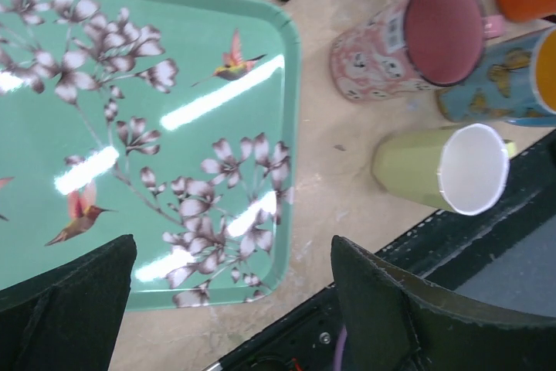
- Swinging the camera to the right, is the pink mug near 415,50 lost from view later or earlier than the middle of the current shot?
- Later
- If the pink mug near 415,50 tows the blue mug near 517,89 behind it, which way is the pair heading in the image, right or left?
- Left
